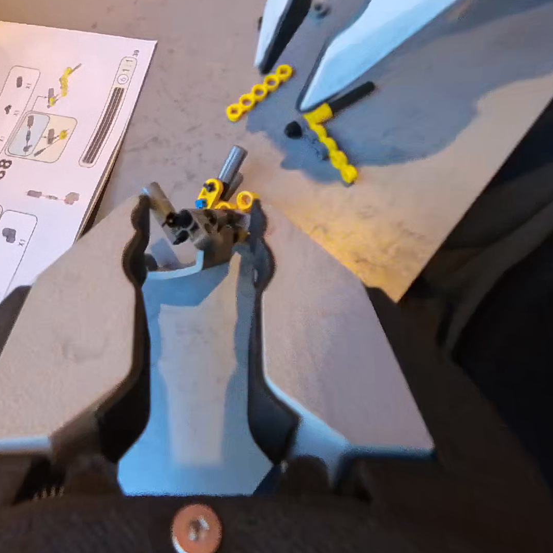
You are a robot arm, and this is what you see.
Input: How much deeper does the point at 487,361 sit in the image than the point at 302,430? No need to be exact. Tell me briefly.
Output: 19 cm farther.
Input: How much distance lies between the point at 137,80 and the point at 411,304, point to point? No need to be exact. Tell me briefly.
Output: Close to 24 cm.
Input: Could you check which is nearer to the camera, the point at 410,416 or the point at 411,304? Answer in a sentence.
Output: The closer one is the point at 410,416.
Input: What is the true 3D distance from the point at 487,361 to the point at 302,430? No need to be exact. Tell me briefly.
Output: Roughly 22 cm.
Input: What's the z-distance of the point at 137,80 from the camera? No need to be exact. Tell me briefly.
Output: Approximately 20 cm.
